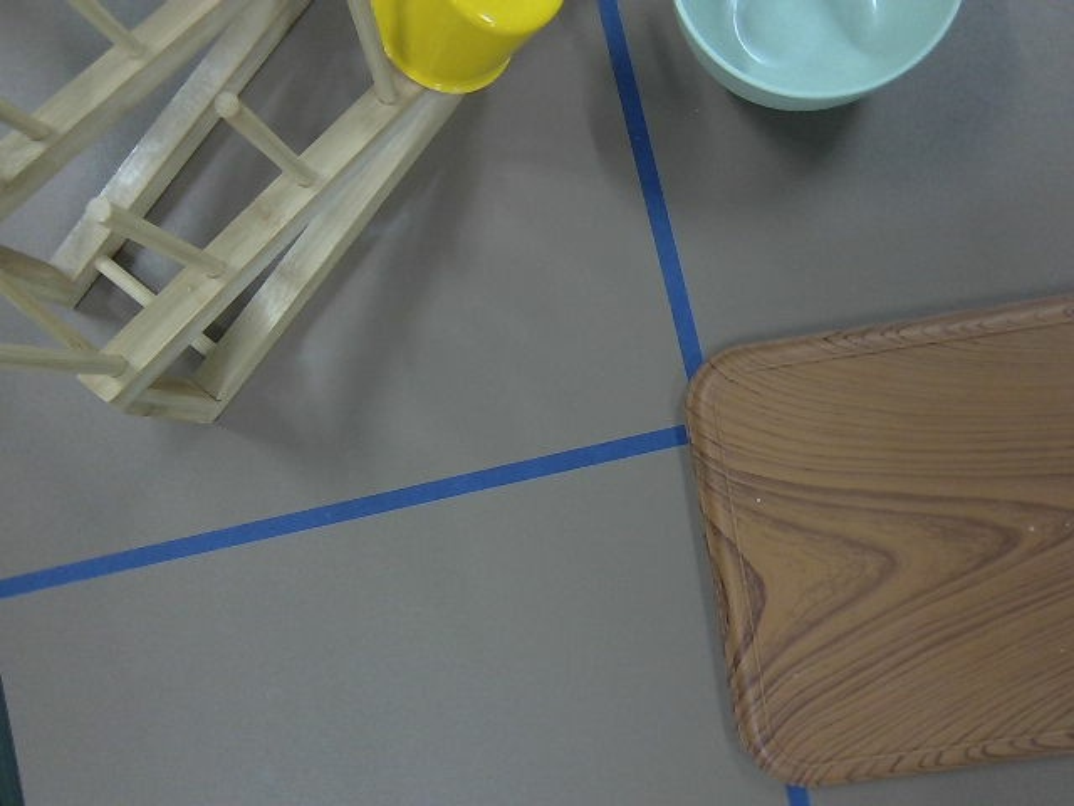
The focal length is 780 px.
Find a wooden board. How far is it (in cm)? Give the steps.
Pixel: (885, 469)
Endpoints: (876, 328), (935, 767)
Size in the image = √((935 − 876)² + (767 − 328)²) = 443 px
Physical size ≈ 21.4 cm
Depth = focal length × physical size ÷ size in the image = 780 × 21.4 ÷ 443 = 37.7 cm
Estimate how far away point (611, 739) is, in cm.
39.3
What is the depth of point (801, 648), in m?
0.381
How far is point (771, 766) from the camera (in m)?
0.379
